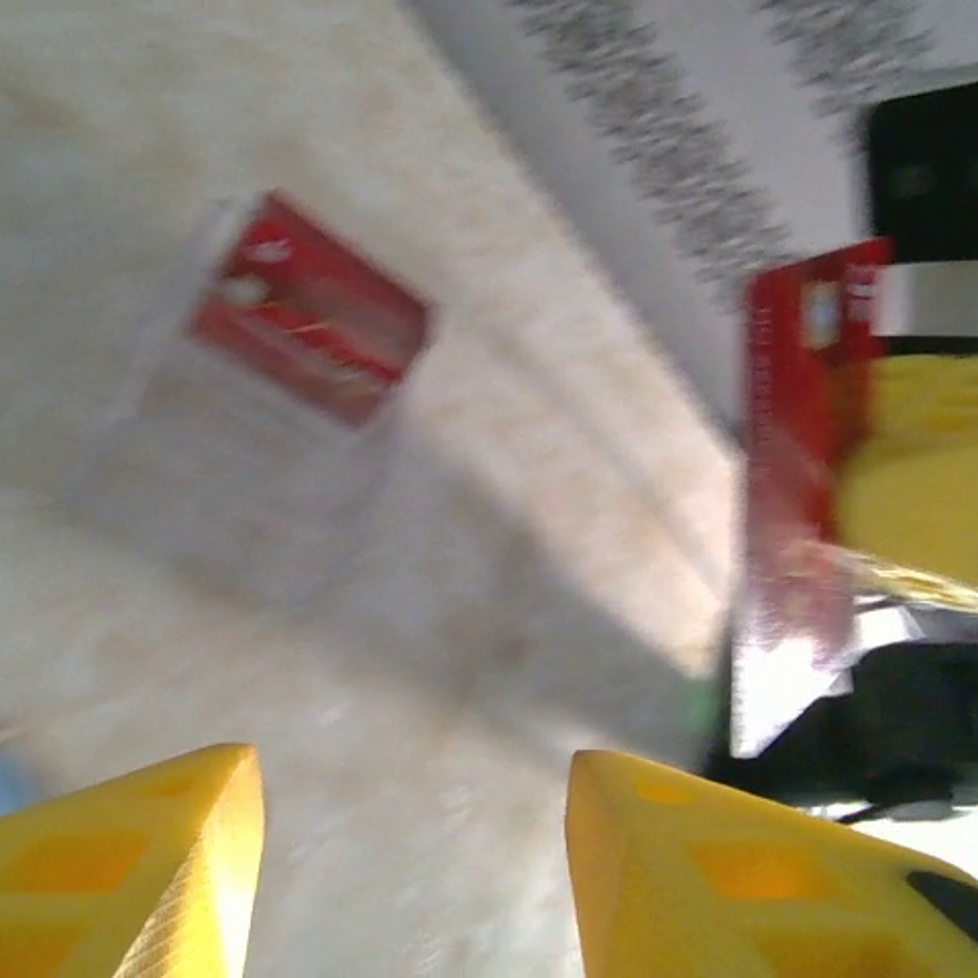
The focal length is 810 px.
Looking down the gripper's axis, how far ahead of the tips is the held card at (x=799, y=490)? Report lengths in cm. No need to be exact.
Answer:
6 cm.
